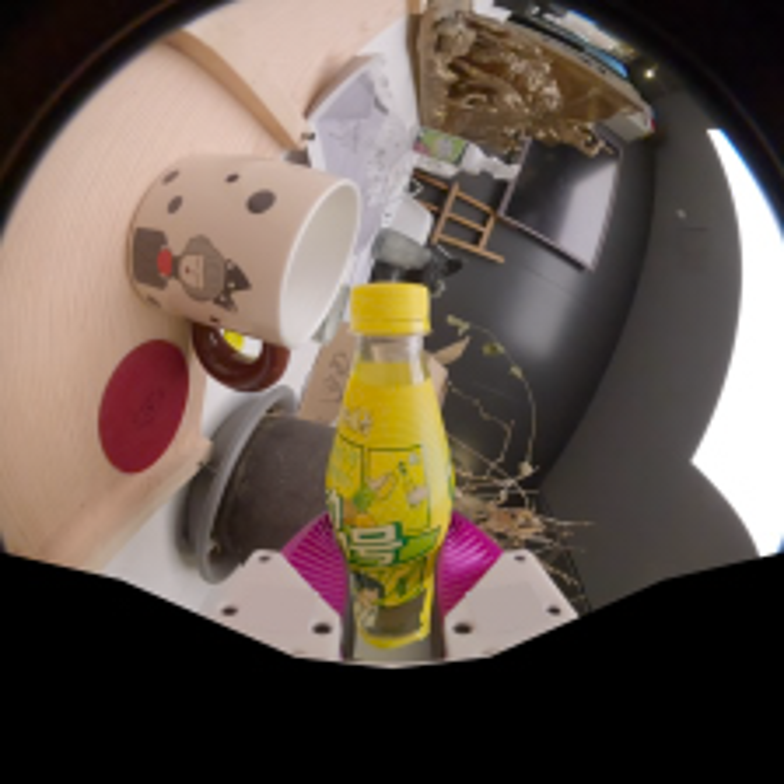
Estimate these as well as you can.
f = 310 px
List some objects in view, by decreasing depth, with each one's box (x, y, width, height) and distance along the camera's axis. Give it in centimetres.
1. wooden stool: [413, 168, 91, 94], 188.0 cm
2. brown cardboard piece: [298, 322, 150, 102], 60.2 cm
3. gray plant pot: [182, 385, 154, 199], 26.8 cm

